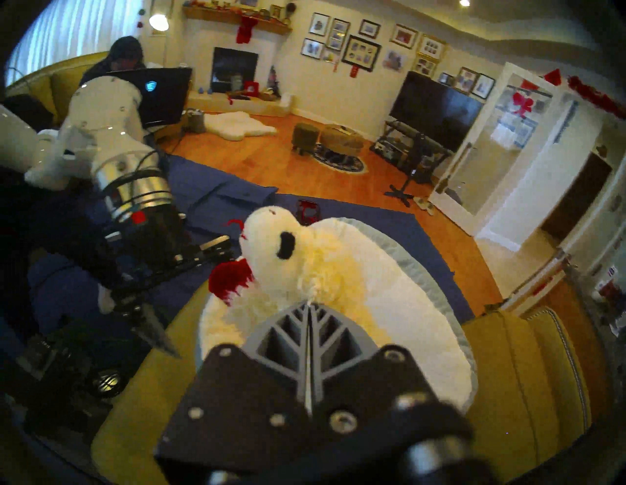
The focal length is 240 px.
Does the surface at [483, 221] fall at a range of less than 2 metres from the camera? no
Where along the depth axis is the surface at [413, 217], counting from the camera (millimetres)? approximately 2676 millimetres
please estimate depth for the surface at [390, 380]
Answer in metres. approximately 0.06 metres
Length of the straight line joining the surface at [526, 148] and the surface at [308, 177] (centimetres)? approximately 250 centimetres
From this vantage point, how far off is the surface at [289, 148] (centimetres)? approximately 328 centimetres
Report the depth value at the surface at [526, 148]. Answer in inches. approximately 86 inches
